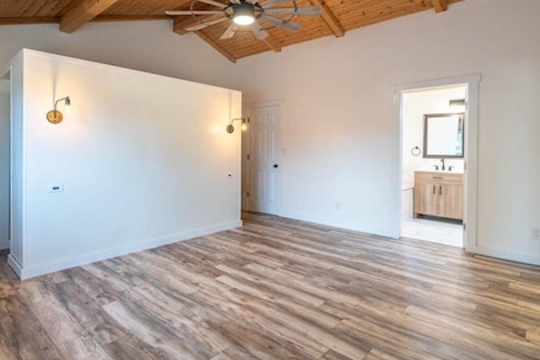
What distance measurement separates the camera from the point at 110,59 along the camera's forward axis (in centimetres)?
496

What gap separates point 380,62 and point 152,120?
3.52 metres

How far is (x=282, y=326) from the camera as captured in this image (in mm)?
2773

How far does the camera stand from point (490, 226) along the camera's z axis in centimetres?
454

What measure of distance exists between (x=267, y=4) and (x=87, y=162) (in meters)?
2.74

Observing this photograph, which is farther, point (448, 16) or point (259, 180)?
point (259, 180)

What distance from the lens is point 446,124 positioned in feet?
22.3

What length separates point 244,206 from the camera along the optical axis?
7370 millimetres

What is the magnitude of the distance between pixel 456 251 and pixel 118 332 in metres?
4.15

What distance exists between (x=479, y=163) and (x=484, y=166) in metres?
0.06

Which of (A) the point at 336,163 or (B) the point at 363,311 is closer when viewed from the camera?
(B) the point at 363,311

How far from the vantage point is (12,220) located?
371 cm

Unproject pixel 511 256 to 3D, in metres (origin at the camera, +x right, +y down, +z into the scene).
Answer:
(2.87, 0.87, 4.43)

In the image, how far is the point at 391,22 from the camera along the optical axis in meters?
4.93

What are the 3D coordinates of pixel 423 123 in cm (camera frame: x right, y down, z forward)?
(310, -122, 704)

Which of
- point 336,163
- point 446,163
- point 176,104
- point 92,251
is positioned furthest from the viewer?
point 446,163

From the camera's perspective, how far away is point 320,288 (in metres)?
3.47

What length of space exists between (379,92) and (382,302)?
3174 millimetres

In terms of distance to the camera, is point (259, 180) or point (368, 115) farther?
point (259, 180)

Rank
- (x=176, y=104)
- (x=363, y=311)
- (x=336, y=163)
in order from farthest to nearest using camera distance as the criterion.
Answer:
(x=336, y=163) > (x=176, y=104) > (x=363, y=311)

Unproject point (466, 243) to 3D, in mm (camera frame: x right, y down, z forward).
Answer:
(2517, 772, 4719)

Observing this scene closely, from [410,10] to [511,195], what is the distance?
9.05ft

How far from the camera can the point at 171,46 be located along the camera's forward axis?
5.79 m
